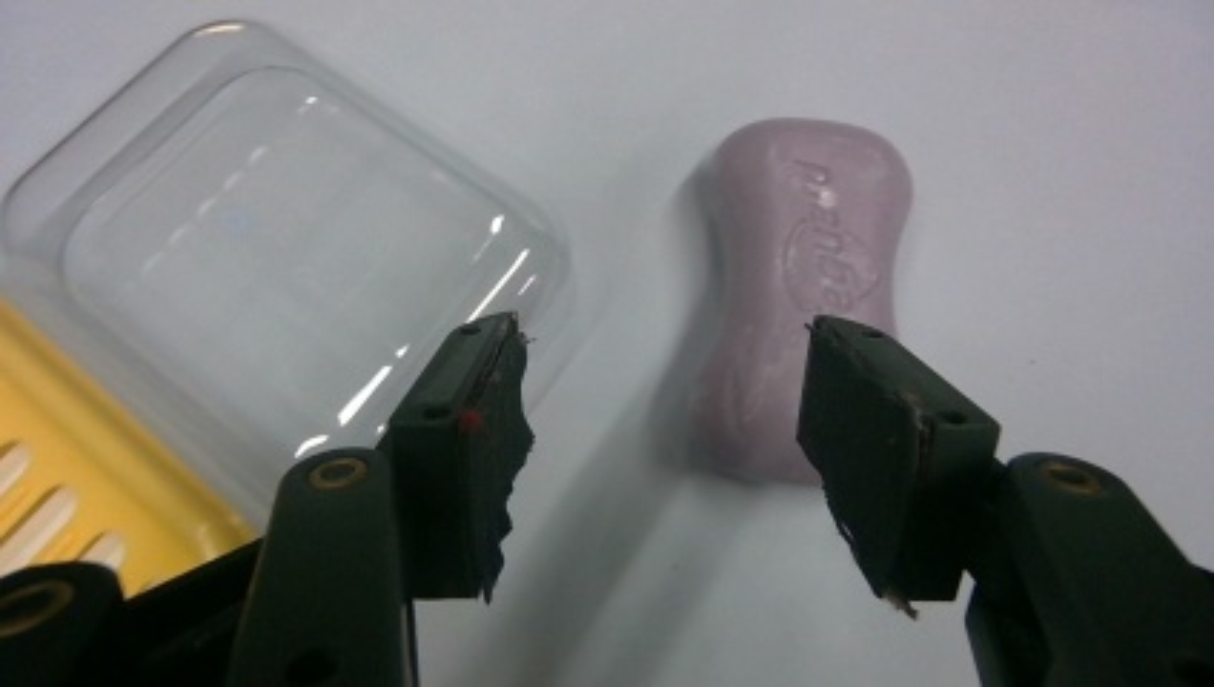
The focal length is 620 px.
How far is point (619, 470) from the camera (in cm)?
15.7
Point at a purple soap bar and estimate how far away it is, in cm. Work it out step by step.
Location: (805, 178)
Opposite edges: (791, 478), (814, 121)
Apparent size = √((814 - 791)² + (478 - 121)²) = 358 px
Actual size ≈ 8.6 cm
Depth = focal length · actual size / apparent size = 620 · 8.6 / 358 = 14.9 cm
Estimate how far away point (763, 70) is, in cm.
19.3
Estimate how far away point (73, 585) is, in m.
0.06
